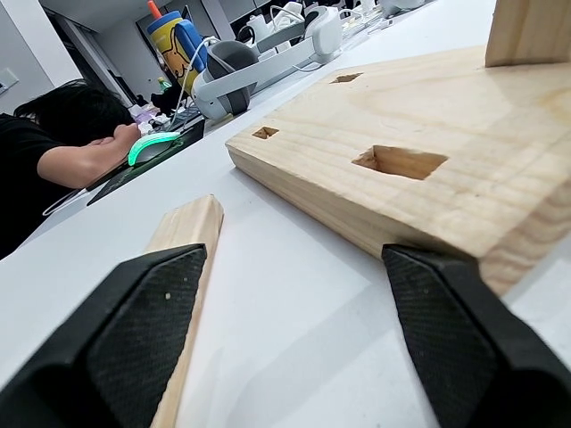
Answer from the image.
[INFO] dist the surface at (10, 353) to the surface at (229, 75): 46.2cm
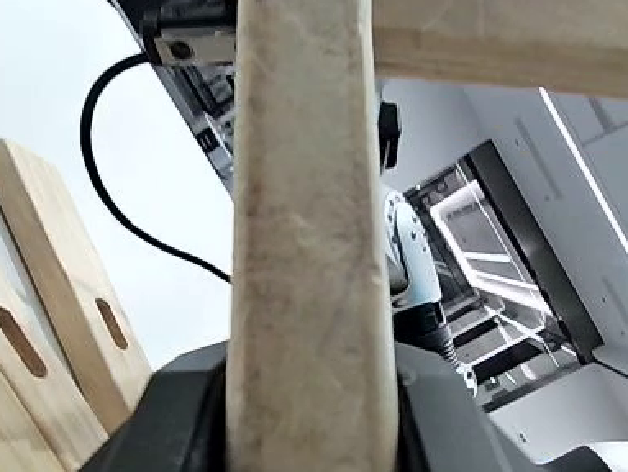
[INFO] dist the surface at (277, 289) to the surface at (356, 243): 1.4cm
